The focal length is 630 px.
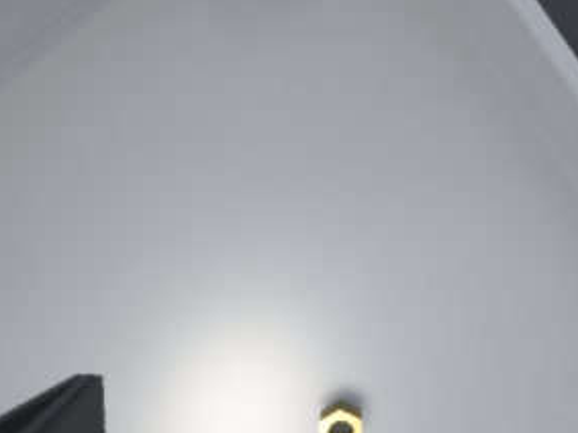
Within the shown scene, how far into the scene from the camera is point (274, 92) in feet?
0.61

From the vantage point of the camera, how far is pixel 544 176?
185mm

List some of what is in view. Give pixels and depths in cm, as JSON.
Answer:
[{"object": "bin", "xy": [284, 209], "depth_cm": 19.4}]

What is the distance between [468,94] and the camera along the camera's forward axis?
0.18m

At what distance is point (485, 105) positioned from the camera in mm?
181

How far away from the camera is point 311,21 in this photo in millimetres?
180

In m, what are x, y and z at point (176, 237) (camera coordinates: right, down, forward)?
(-0.033, 0.006, 0.199)

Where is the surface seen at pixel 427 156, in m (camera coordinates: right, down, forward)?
(0.042, -0.018, 0.186)

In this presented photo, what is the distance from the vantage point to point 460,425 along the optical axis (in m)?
0.21

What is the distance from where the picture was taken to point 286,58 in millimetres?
183

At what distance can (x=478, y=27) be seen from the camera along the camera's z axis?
156 millimetres
